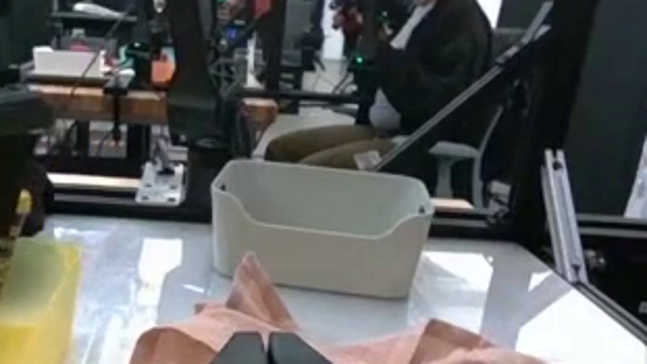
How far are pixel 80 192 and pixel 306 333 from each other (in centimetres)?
38.8

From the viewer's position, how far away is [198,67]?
0.68 meters

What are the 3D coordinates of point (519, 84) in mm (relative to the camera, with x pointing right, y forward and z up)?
(213, 817, 107)

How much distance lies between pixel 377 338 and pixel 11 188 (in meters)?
0.30

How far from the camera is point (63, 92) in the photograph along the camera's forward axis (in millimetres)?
1730

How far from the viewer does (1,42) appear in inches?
14.78

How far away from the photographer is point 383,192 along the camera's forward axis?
701 mm

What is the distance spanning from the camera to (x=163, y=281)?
58.1cm

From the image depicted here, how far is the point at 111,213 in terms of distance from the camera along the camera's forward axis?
737 mm

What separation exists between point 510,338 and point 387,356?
131mm

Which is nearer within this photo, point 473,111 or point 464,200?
point 473,111

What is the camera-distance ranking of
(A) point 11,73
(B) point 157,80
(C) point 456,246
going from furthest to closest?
(B) point 157,80 > (C) point 456,246 > (A) point 11,73

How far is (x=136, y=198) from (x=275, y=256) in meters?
0.24

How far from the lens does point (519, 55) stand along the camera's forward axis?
790 millimetres

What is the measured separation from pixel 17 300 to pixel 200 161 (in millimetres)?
314

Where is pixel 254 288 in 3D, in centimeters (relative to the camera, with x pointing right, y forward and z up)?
(-5.3, 50.6, -8.0)

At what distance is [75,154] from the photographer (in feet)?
5.92

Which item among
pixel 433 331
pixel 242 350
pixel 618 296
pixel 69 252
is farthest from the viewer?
pixel 618 296

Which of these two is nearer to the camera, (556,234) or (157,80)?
(556,234)

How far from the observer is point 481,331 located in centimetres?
57.5

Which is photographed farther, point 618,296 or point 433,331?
point 618,296

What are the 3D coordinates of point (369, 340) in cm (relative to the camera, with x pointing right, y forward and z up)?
(3.3, 50.8, -11.9)

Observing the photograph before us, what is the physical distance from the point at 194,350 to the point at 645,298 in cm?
66.7
